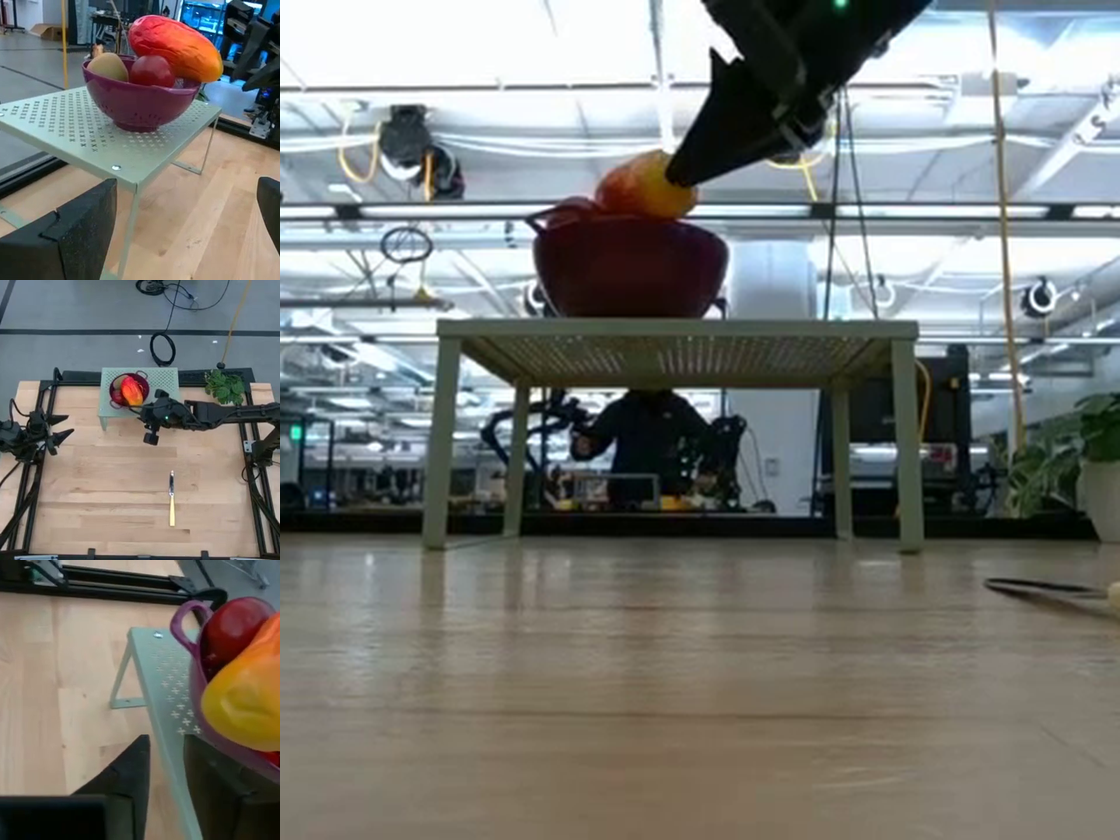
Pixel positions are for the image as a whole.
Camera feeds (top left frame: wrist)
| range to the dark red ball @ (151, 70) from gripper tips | 6.9 in |
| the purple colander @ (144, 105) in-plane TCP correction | 1.2 in to the left, 0.1 in up |
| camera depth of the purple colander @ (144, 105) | 10.3 in |
